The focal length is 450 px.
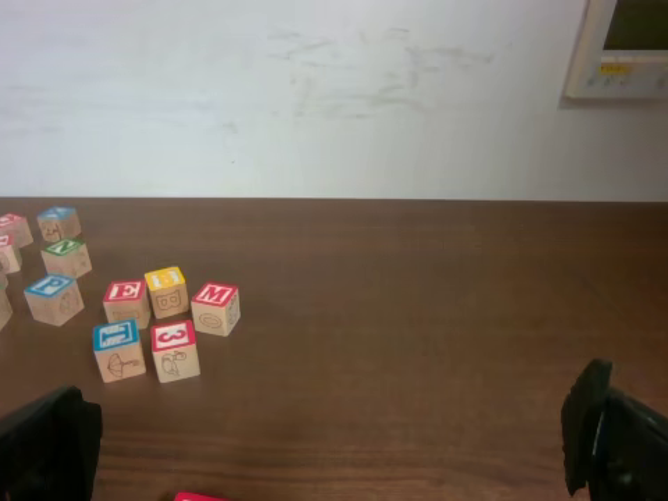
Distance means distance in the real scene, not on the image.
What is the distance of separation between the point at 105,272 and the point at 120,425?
0.206 meters

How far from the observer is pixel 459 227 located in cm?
56.8

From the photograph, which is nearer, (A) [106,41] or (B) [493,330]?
(B) [493,330]

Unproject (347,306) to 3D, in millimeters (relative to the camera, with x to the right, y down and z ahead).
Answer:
(11, 51, 415)

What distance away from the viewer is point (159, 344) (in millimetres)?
315

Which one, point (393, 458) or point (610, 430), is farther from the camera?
point (393, 458)

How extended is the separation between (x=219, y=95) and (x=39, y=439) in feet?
1.778

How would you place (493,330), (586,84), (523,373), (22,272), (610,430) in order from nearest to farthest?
1. (610,430)
2. (523,373)
3. (493,330)
4. (22,272)
5. (586,84)

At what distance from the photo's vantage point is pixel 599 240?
55.1 centimetres

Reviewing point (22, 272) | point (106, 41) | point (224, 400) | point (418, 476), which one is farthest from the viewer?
point (106, 41)

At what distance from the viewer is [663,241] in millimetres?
553

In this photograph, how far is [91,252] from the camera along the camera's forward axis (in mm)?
481

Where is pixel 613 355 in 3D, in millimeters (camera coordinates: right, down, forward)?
(223, 84, 373)

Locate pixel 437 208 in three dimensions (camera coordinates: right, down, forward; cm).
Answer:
(13.9, -5.7, 61.8)

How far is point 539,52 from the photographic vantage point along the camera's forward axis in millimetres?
552

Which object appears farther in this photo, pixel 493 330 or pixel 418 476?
pixel 493 330

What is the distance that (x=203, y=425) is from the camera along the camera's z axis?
0.294 m

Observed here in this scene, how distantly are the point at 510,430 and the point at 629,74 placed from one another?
48.7 cm

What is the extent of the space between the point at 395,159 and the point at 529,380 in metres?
0.350

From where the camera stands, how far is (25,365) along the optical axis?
0.332m

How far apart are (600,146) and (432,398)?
473mm

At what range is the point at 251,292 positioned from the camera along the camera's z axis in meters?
0.427

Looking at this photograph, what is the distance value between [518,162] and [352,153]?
224 millimetres
